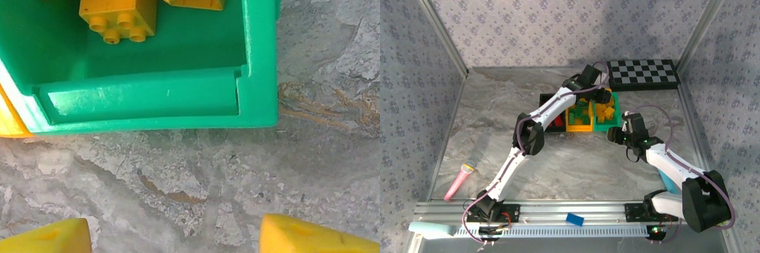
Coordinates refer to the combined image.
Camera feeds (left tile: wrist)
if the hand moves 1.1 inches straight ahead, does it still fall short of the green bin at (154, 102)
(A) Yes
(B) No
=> A
